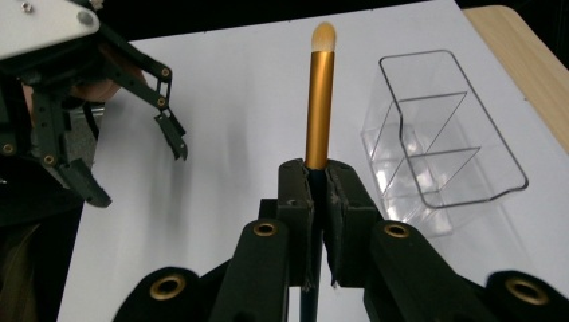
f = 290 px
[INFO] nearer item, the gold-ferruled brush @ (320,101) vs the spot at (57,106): the gold-ferruled brush @ (320,101)
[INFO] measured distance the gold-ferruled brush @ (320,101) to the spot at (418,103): 17 centimeters
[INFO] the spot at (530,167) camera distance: 30 centimeters
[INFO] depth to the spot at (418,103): 23 centimeters
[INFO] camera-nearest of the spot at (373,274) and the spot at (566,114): the spot at (373,274)
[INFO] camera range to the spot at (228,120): 35 centimeters
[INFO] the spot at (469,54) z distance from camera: 38 centimeters
